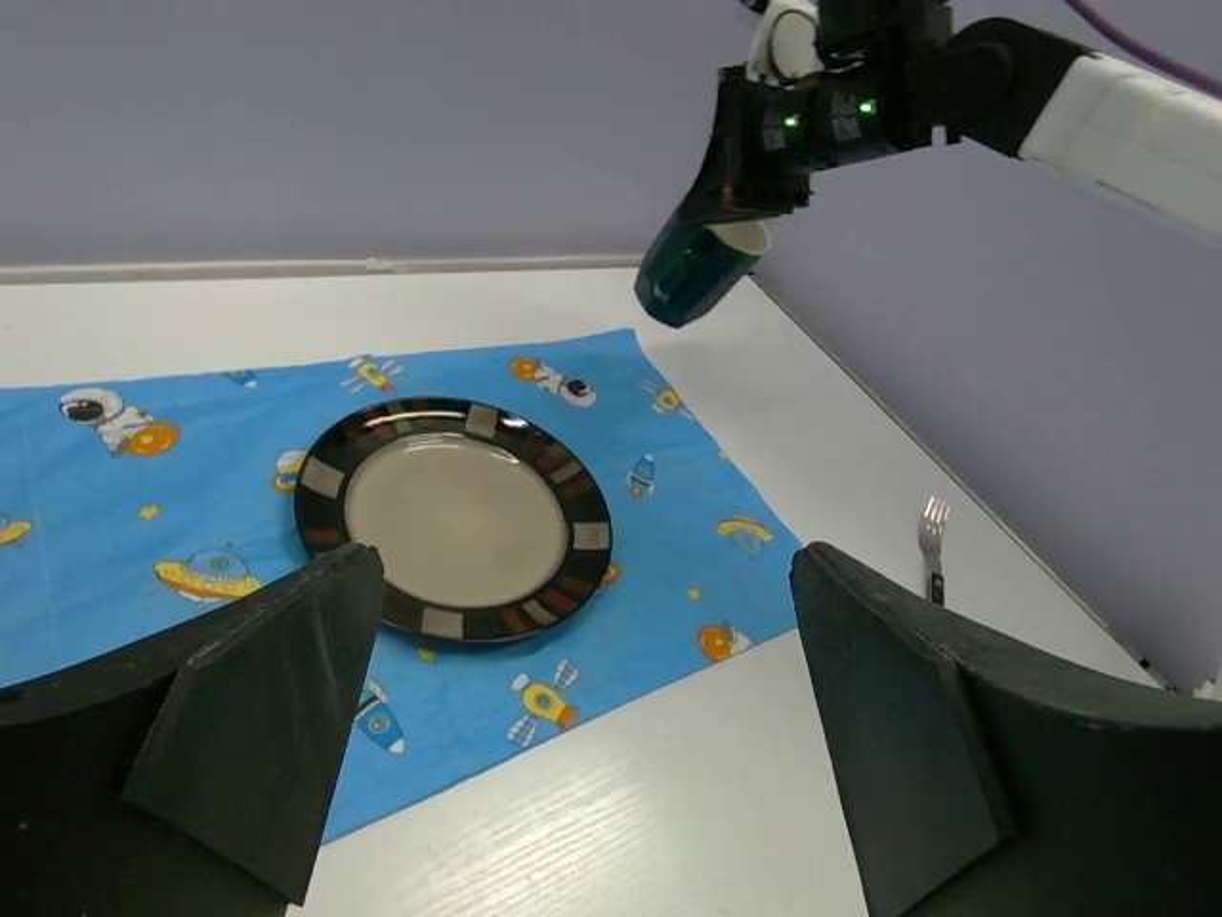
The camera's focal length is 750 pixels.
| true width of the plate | 22 cm. |
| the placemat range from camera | 48 cm. |
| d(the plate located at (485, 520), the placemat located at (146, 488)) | 22 cm. |
